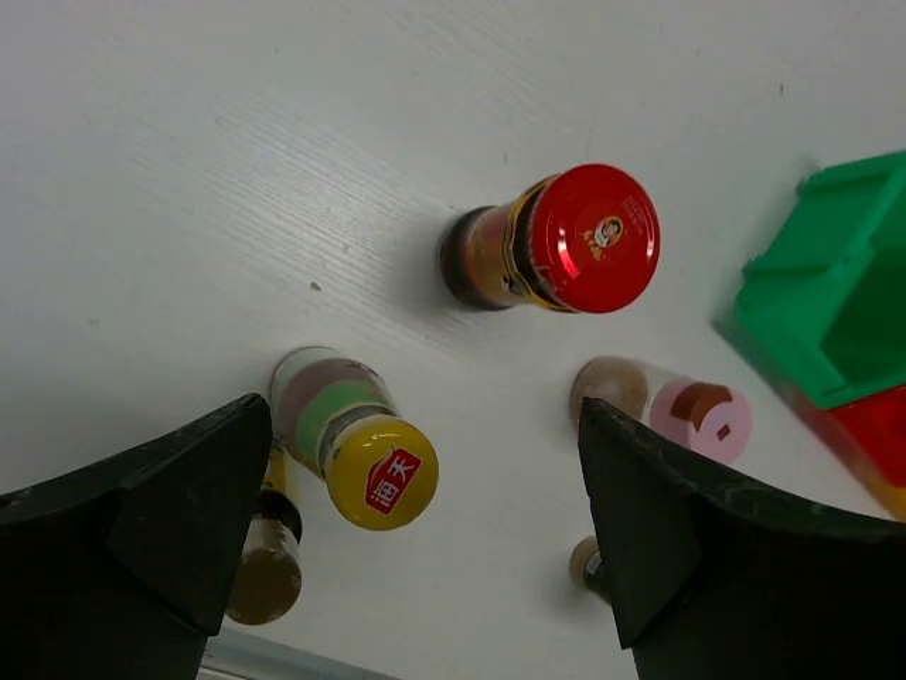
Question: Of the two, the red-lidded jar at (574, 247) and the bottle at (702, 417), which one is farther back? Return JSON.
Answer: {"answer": "bottle"}

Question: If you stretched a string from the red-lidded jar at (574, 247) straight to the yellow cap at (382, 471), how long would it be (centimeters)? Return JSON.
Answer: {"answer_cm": 13.1}

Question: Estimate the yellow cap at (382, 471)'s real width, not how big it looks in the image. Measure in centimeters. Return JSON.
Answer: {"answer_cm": 3.2}

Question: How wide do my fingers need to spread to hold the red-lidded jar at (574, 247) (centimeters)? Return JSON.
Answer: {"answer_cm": 5.7}

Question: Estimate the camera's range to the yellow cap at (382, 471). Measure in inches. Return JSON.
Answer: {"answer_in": 6.3}

